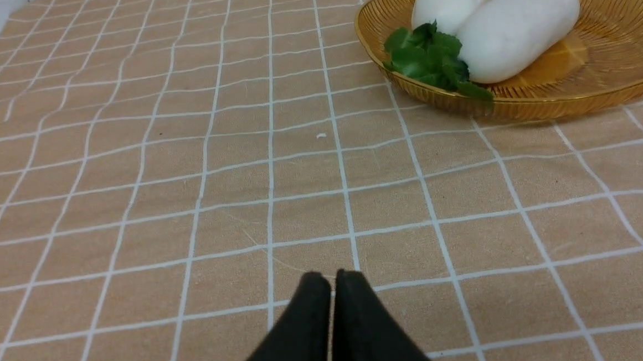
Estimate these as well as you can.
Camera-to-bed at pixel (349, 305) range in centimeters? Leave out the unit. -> Not in frame
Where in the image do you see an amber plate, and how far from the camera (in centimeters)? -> (601, 98), 30.7 cm
